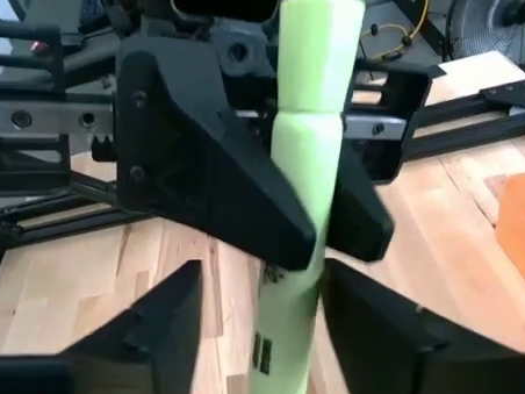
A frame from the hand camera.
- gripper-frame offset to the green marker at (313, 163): 0.9 centimeters right / 3.5 centimeters up / 1.1 centimeters back
